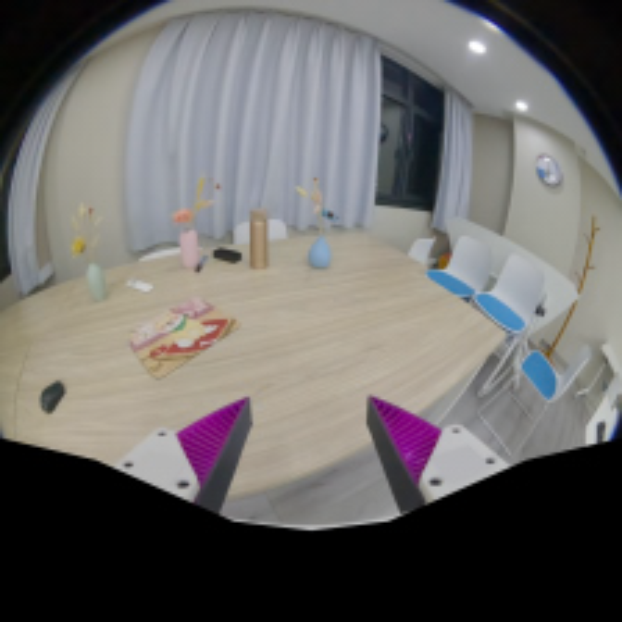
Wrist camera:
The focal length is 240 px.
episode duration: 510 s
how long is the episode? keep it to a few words 510 s
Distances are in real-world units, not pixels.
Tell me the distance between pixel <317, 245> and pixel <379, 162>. about 1511 mm
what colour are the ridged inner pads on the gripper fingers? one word Purple
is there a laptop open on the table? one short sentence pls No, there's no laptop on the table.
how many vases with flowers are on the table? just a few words Three vases
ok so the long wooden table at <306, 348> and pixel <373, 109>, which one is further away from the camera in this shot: pixel <373, 109>
